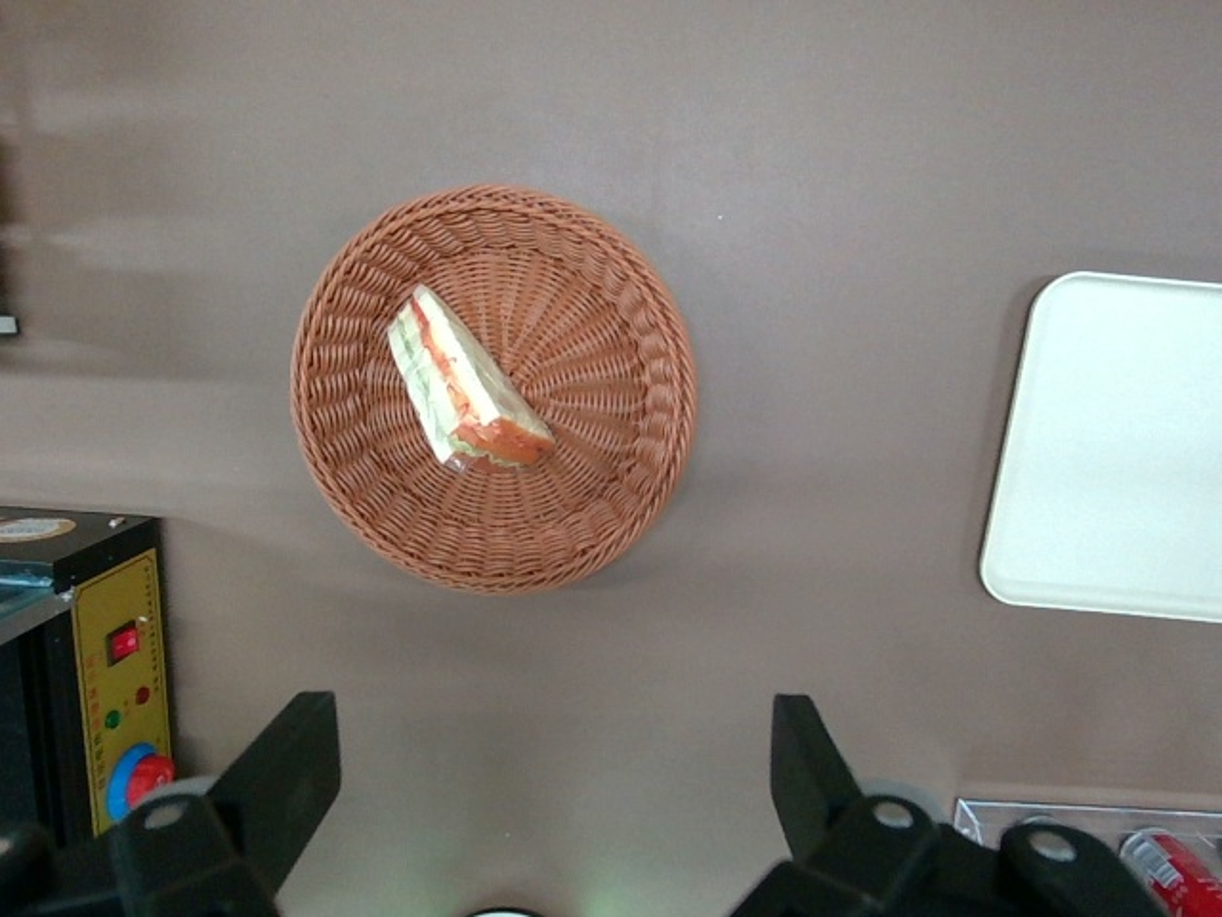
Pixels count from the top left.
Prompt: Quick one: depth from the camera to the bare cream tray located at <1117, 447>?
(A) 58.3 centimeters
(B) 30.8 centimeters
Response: (A)

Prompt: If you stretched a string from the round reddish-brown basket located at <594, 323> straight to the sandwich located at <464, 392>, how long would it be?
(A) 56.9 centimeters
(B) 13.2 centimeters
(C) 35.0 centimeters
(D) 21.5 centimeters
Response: (B)

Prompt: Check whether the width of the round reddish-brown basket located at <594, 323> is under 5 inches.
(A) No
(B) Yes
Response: (A)

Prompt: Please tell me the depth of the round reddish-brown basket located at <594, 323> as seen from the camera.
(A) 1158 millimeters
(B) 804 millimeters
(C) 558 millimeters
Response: (C)

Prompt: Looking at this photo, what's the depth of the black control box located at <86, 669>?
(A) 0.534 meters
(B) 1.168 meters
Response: (A)

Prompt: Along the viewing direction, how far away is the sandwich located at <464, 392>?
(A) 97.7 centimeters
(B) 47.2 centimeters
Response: (B)

